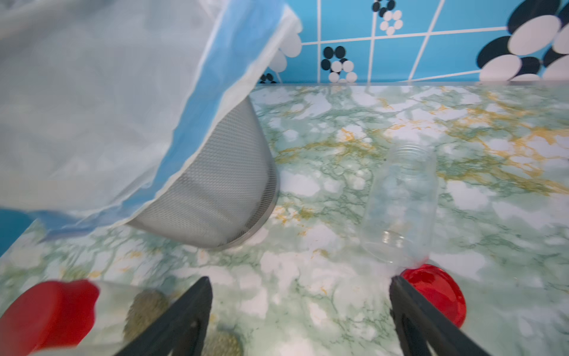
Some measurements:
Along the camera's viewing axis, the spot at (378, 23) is 0.379 meters out.
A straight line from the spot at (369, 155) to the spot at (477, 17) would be 0.279 meters long.
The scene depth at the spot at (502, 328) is 0.199 meters.
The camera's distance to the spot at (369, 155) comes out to 0.338 meters.
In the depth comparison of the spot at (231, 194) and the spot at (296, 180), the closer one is the spot at (231, 194).
